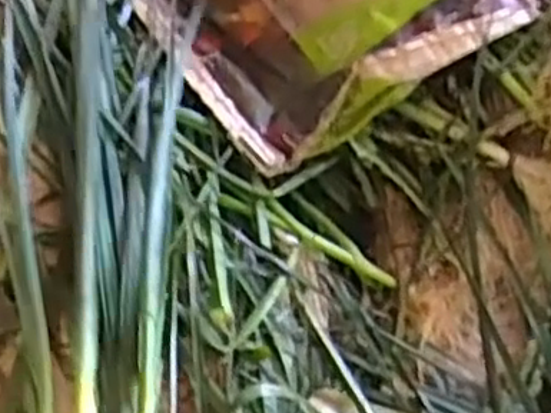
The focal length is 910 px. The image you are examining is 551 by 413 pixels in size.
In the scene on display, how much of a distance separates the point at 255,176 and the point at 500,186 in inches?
7.81

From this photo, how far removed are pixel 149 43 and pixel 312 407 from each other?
35.2 cm

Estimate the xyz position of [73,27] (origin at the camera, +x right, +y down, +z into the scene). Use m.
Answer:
(-0.178, -0.158, 0.792)

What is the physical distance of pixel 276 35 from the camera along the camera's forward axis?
811 mm

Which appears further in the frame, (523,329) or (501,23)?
(523,329)

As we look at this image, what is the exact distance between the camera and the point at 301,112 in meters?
0.758

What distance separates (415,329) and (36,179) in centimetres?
33.2

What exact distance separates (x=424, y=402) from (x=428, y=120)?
8.94 inches

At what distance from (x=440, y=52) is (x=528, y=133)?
95mm

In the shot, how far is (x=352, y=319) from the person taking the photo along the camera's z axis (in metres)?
0.723

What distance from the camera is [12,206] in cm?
65.0

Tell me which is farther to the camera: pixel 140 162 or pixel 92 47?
pixel 92 47

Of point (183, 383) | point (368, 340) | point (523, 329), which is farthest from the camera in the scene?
point (523, 329)

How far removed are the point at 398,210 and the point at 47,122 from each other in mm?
304

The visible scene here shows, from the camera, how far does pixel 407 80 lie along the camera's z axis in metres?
0.723

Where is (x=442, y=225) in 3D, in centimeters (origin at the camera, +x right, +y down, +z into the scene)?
(13.7, 1.5, 76.2)

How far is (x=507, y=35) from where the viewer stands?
0.754 metres

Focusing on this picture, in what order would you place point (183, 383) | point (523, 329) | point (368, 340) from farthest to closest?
1. point (523, 329)
2. point (368, 340)
3. point (183, 383)

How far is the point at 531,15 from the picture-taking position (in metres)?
0.745

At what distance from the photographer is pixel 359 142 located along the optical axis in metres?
0.756

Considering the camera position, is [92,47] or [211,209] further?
[92,47]

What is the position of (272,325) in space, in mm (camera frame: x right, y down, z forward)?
(-2, 89, 689)

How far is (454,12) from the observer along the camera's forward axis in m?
0.740
